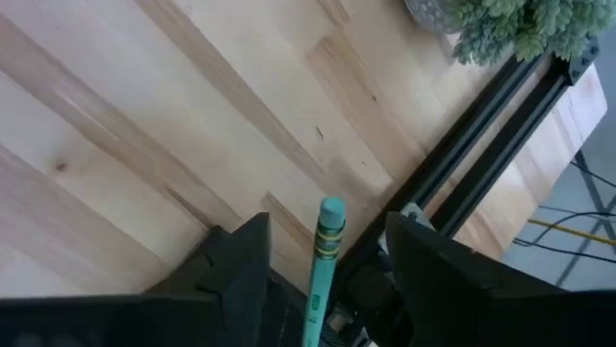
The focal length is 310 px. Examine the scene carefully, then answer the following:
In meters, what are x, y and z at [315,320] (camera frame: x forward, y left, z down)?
(0.118, -0.004, 0.056)

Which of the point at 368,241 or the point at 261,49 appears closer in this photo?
the point at 261,49

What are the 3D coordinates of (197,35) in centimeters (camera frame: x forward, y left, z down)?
(20.8, 7.2, -9.0)

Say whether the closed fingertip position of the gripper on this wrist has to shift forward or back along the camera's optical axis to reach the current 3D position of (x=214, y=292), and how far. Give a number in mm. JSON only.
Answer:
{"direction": "back", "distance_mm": 51}

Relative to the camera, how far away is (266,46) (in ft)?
0.744

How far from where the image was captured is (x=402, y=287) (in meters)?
0.093

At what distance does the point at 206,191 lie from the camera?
0.739 ft

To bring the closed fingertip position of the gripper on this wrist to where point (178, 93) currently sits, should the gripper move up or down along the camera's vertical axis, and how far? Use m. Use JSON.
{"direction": "up", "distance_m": 0.070}

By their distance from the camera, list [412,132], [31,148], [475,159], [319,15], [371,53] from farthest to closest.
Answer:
[475,159]
[412,132]
[371,53]
[319,15]
[31,148]

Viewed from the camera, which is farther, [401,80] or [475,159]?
[475,159]

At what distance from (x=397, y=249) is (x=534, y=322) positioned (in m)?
0.049

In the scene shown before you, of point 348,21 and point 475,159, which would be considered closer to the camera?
point 348,21

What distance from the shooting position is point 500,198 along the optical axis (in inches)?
13.70

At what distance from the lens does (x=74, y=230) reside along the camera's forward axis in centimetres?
19.6

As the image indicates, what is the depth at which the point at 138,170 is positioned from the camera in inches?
8.09

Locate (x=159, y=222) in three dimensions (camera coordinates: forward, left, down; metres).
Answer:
(0.216, 0.101, 0.035)

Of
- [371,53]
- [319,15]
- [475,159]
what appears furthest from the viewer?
[475,159]

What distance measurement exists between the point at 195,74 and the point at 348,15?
129mm

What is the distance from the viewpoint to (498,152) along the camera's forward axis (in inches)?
12.73

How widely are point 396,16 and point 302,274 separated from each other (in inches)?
9.22

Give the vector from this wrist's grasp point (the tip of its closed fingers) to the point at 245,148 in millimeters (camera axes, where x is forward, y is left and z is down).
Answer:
(123, 55, -35)

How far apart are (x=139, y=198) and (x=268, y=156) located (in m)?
0.093

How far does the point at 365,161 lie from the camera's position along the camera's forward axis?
277 mm

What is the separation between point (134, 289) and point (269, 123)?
15.1 centimetres

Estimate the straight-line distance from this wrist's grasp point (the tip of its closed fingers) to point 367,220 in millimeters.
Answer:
186

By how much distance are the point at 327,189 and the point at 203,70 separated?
0.434 ft

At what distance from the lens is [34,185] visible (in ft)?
0.605
